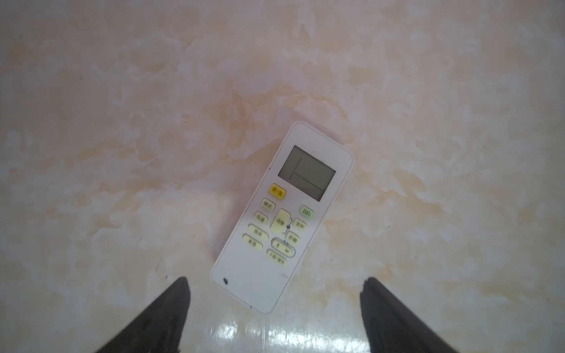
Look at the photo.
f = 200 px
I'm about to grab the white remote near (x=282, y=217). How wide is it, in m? Approx. 0.053 m.
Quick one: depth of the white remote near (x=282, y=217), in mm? Approx. 145 mm.
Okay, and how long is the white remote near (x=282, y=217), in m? Approx. 0.129 m.
